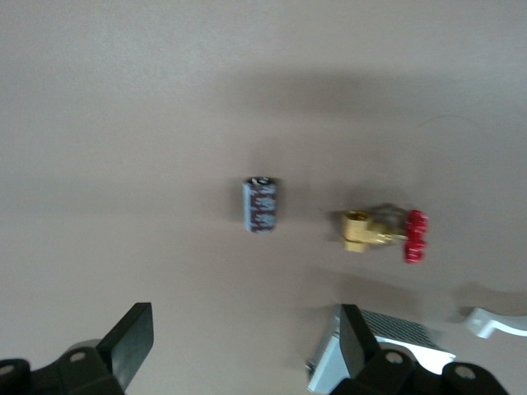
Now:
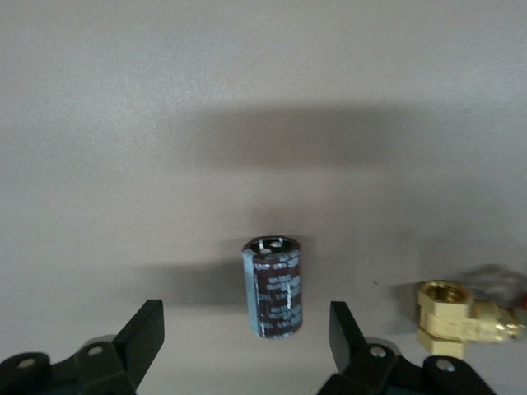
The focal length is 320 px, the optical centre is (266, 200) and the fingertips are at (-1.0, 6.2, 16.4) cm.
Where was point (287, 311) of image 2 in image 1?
[266, 217]
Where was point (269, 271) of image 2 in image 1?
[257, 194]
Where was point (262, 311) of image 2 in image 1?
[251, 216]
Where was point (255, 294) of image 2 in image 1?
[248, 207]
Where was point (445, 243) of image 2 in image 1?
[362, 189]
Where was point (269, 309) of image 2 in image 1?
[255, 215]
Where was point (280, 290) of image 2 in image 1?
[262, 205]
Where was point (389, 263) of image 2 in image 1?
[329, 198]
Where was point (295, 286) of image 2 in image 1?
[272, 204]
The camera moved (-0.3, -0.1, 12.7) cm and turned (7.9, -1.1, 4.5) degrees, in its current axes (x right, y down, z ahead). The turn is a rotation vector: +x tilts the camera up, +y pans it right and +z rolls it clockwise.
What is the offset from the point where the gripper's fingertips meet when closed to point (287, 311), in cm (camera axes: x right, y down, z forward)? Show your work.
In image 1: (266, 217)
Lens distortion: small
Without the rotation = (266, 217) rotated by (-7.9, 1.1, -4.5) degrees = (275, 262)
Shift in y = 262 − 311 = -49 px
Pixels from centre = 262 − 200 = 62 px
Depth = (focal length × move down − pixels from centre × move ahead) / shift = (320 × (-0.1) − 62 × 12.7) / (-49) = (-32 − 787.4) / (-49) = -819.4 / (-49) = 16.7 cm
Right of the camera = (x − centre x) × depth / focal length = (287 − 266) × 16.7 / 320 = 1.1 cm
Down from the camera = (y − centre y) × depth / focal length = (311 − 200) × 16.7 / 320 = 5.8 cm
From the fingertips = (right, down, depth) − fingertips = (1.1, 5.8, 16.7) − (-1.0, 6.2, 16.4) = (2.1, -0.4, 0.3) cm
Between the fingers? maybe
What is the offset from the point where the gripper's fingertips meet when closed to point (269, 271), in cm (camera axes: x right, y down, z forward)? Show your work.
In image 1: (257, 194)
Lens distortion: small
Without the rotation = (257, 194) rotated by (-7.9, 1.1, -4.5) degrees = (264, 239)
Shift in y = 239 − 271 = -32 px
Pixels from centre = 239 − 200 = 39 px
Depth = (focal length × move down − pixels from centre × move ahead) / shift = (320 × (-0.1) − 39 × 12.7) / (-32) = (-32 − 495.3) / (-32) = -527.3 / (-32) = 16.5 cm
Right of the camera = (x − centre x) × depth / focal length = (269 − 266) × 16.5 / 320 = 0.2 cm
Down from the camera = (y − centre y) × depth / focal length = (271 − 200) × 16.5 / 320 = 3.7 cm
From the fingertips = (right, down, depth) − fingertips = (0.2, 3.7, 16.5) − (-1.0, 6.2, 16.4) = (1.2, -2.5, 0.1) cm
Between the fingers? no
